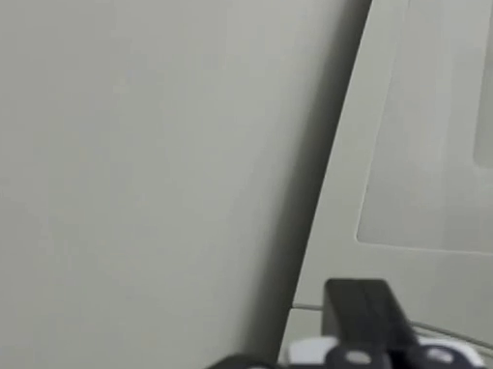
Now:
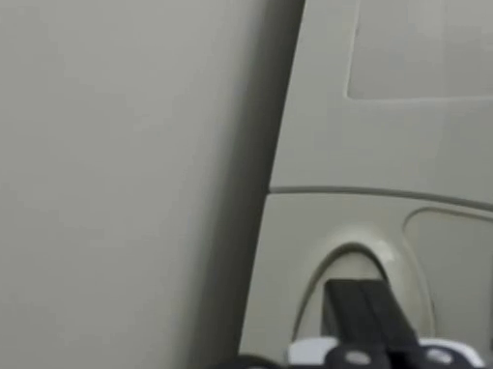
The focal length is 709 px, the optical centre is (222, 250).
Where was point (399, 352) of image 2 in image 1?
on the gripper
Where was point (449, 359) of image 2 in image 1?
on the gripper
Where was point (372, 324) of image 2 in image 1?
on the gripper
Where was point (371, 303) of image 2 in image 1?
on the gripper
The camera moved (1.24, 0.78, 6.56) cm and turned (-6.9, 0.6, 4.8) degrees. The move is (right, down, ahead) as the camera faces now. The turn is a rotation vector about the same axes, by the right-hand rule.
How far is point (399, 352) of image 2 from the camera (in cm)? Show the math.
Match in image 1: it moves with the camera, so can't triangulate
Depth by eye ≈ 13.0 cm
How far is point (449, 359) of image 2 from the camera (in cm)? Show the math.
Match in image 1: it moves with the camera, so can't triangulate
Depth by eye ≈ 12.5 cm
